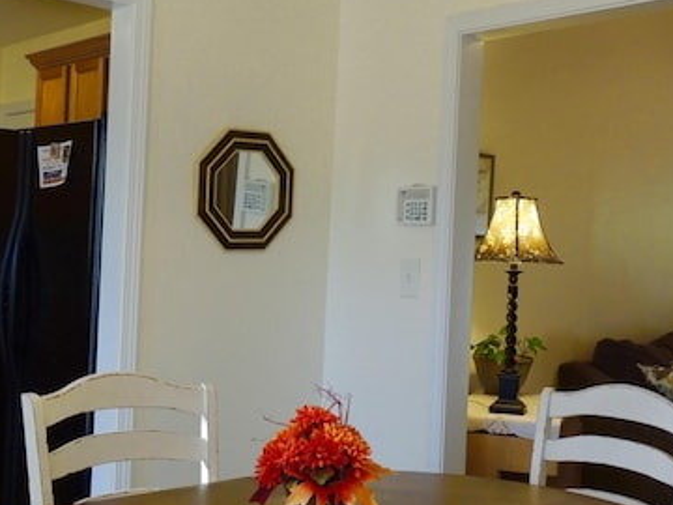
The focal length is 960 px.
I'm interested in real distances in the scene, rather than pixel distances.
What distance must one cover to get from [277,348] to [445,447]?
0.74 meters

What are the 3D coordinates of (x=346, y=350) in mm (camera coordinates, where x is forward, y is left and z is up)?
(3652, -40, -375)

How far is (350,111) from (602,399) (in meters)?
1.85

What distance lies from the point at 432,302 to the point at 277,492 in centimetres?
147

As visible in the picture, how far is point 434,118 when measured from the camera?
3372 millimetres

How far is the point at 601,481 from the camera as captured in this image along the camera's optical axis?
430 centimetres

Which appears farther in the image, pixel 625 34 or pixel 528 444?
pixel 625 34

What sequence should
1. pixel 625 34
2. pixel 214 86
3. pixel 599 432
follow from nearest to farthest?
pixel 214 86, pixel 599 432, pixel 625 34

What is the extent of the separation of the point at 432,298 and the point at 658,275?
235 cm

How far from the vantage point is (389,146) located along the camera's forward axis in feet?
11.6

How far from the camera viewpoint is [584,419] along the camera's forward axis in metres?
3.99

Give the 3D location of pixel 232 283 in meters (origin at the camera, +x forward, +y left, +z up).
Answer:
(3.44, 0.37, -0.11)

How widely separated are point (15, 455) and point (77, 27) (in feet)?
7.69

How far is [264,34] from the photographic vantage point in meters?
3.50

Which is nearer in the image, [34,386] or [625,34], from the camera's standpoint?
[34,386]

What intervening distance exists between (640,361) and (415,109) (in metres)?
1.72

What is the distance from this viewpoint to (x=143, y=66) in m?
3.14

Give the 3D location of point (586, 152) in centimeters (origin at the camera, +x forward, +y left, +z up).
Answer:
(474, -124, 50)

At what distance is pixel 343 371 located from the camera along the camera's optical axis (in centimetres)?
366

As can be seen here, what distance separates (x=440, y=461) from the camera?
3.27 m

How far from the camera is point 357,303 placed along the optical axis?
361 centimetres

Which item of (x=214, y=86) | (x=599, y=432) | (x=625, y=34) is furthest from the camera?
(x=625, y=34)

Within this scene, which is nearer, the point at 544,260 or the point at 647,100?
the point at 544,260
